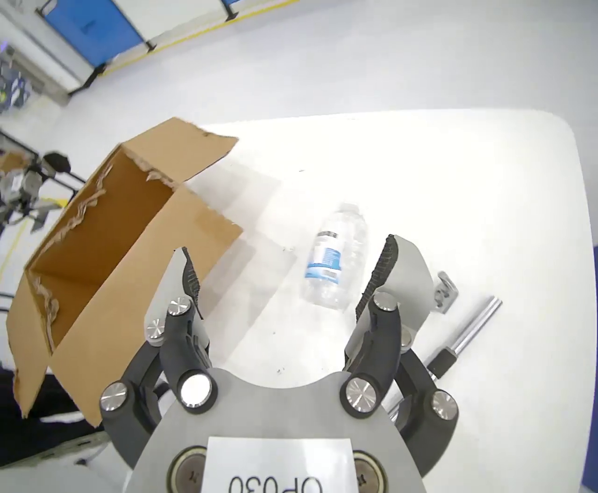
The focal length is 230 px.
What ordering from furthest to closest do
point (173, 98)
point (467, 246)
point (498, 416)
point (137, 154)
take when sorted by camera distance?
point (173, 98) > point (137, 154) > point (467, 246) > point (498, 416)

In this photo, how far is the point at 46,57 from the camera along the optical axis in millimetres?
2845

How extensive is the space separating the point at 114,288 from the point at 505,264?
521 mm

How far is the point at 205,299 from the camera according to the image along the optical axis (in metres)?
0.427

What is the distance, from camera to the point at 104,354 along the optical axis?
0.894 ft

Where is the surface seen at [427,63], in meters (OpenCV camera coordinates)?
(0.864, -1.076, 1.222)

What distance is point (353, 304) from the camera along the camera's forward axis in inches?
13.04

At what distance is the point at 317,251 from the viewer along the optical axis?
1.062 ft

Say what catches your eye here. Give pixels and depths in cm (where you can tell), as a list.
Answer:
- clear plastic water bottle (333, 261)
- black handle (443, 362): 26.1 cm
- small metal bracket (443, 291): 28.2 cm

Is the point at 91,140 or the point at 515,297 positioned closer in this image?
the point at 515,297

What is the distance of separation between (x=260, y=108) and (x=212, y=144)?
1.444 metres

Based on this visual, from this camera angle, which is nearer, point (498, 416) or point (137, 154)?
point (498, 416)

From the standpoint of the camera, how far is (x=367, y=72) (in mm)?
1356

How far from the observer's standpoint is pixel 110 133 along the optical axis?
7.544ft

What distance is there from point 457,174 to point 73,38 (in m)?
5.049

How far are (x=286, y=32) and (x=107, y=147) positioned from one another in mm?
2025

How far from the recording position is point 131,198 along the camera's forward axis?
47.8 centimetres

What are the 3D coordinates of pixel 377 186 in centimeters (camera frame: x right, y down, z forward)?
(16.4, -9.8, 38.5)
